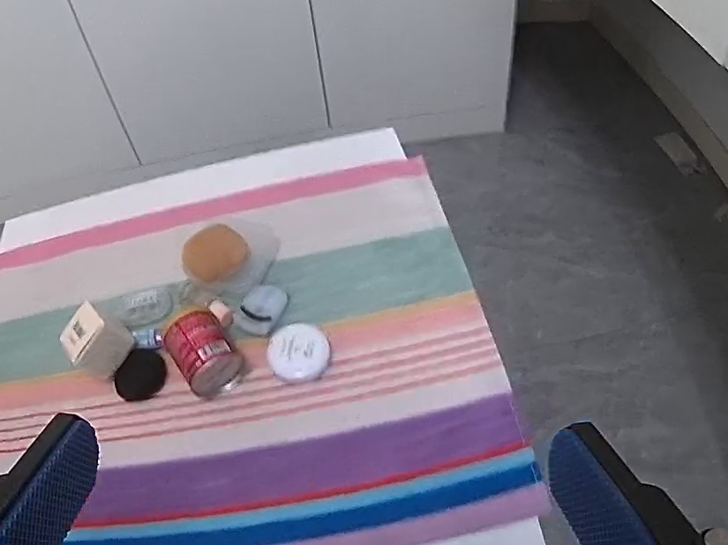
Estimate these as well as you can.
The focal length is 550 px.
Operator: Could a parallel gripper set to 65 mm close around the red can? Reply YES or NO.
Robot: YES
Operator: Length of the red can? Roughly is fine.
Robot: approximately 74 mm
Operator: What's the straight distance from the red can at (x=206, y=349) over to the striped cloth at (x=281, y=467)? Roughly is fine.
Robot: approximately 118 mm
